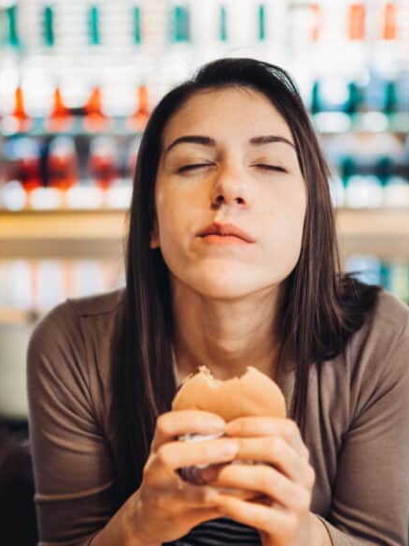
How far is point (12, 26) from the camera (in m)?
4.48
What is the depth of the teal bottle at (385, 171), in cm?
464.8
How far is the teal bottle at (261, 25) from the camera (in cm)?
445.7
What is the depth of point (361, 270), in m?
3.56
